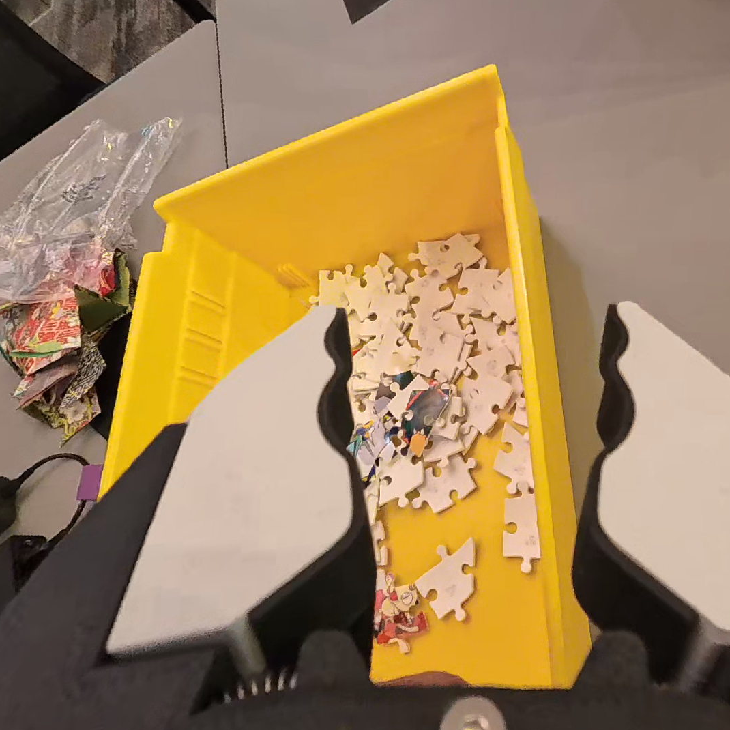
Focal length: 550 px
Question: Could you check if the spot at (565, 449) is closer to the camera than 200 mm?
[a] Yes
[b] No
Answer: [b]

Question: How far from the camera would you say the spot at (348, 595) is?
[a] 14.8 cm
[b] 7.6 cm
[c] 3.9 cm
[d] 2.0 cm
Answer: [b]

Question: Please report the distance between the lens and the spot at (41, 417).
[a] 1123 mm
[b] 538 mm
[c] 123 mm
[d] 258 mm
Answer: [b]

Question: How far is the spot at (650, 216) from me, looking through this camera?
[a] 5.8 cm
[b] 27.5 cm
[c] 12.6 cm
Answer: [b]

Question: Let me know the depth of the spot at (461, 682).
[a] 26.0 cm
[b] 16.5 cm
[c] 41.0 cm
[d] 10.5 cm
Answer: [a]

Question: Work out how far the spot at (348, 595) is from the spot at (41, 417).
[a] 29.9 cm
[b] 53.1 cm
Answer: [b]

